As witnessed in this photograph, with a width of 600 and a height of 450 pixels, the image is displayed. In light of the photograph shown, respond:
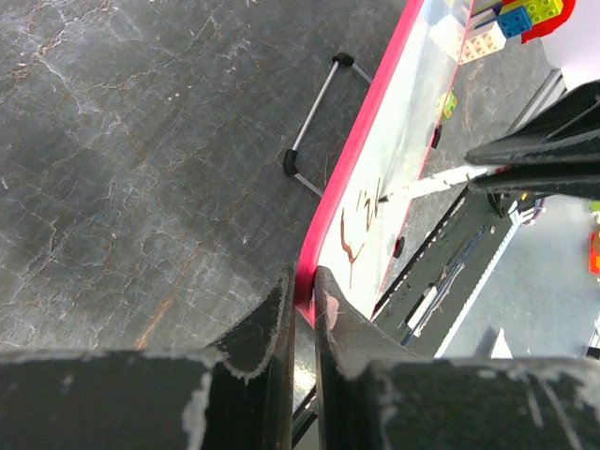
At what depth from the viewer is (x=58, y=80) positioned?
0.278 metres

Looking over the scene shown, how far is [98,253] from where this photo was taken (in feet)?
0.949

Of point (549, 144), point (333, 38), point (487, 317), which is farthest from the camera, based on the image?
point (487, 317)

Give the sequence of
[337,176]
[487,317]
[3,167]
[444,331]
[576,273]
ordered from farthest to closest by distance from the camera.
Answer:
[576,273]
[487,317]
[444,331]
[3,167]
[337,176]

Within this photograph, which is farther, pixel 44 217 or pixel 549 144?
pixel 44 217

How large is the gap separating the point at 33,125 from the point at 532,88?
0.770 meters

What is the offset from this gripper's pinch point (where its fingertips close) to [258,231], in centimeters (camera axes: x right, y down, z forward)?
(-3.9, -1.4, 21.8)

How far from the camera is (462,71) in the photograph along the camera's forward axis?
1.901 ft

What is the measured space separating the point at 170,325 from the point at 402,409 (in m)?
0.313

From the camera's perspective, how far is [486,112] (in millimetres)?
616

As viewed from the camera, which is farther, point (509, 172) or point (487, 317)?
point (487, 317)

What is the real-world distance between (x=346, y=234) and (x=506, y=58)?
2.163 feet

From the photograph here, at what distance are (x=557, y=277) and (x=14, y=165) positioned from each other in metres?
0.836

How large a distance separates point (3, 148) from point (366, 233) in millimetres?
233

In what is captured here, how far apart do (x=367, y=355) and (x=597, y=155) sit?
175mm

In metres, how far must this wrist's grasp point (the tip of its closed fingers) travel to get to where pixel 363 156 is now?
0.051

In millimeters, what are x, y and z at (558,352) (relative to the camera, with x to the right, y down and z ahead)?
(482, 237, 737)

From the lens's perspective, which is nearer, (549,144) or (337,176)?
(337,176)

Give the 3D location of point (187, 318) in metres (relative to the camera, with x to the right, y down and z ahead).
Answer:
(-0.089, 0.075, 0.326)

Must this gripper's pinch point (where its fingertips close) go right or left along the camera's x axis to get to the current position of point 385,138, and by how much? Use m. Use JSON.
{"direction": "right", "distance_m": 0.038}

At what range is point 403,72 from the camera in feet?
0.584

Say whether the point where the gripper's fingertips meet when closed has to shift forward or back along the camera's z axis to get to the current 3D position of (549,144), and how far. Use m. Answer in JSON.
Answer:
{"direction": "forward", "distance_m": 0.044}

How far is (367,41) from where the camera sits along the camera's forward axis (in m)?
0.459

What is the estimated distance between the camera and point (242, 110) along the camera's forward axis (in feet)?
1.184

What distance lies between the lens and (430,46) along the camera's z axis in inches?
8.79

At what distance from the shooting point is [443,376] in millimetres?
33

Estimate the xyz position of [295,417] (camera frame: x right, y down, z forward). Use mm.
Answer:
(-4, 184, 385)
